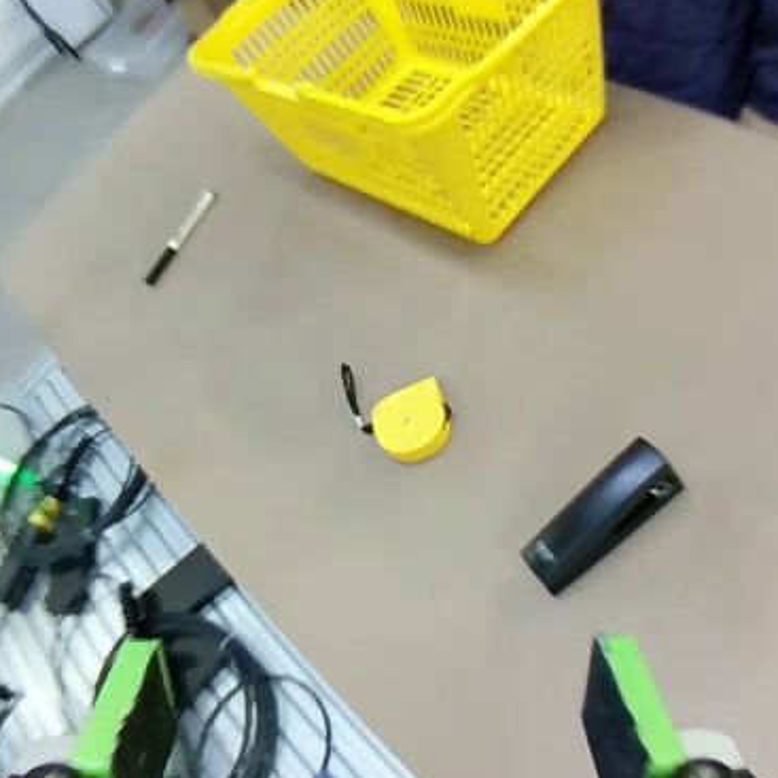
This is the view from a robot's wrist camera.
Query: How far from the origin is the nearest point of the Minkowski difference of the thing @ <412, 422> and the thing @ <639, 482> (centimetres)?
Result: 12.3 centimeters
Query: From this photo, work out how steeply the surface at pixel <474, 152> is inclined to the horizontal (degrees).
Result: 79 deg
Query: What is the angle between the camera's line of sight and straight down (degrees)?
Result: 38 deg
